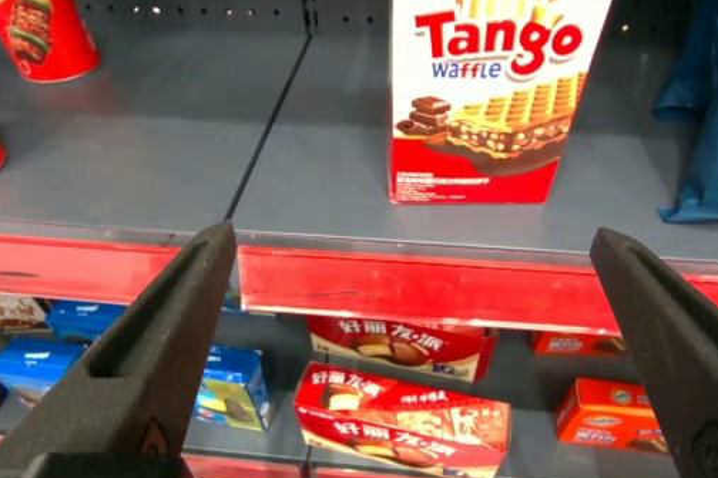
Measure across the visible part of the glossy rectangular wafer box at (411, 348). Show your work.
Actual size ≈ 25.3 cm
Opposite edges: (312, 341), (491, 355)
Size in the image = √((491 − 312)² + (355 − 341)²) = 180 px
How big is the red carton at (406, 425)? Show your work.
Actual size ≈ 23.6 cm
Opposite edges: (296, 401), (506, 447)
Size in the image = √((506 − 296)² + (447 − 401)²) = 215 px
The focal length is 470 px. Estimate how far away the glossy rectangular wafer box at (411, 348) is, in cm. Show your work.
Depth = focal length × actual size / size in the image = 470 × 25.3 / 180 = 66.1 cm
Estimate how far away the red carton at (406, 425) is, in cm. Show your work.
Depth = focal length × actual size / size in the image = 470 × 23.6 / 215 = 51.6 cm
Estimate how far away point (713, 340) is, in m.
0.086
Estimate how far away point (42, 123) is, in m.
0.373
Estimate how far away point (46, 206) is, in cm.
30.7
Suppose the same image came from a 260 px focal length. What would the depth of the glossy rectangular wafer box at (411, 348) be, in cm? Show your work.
Depth = focal length × actual size / size in the image = 260 × 25.3 / 180 = 36.5 cm
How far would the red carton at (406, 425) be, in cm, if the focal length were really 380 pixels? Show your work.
Depth = focal length × actual size / size in the image = 380 × 23.6 / 215 = 41.7 cm
